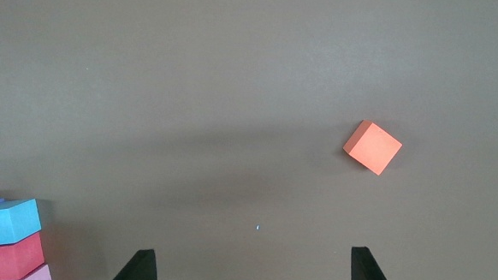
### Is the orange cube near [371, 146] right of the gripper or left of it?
Going by the photo, right.

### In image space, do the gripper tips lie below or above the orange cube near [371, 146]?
The gripper tips appear below the orange cube near [371, 146] in the photo.

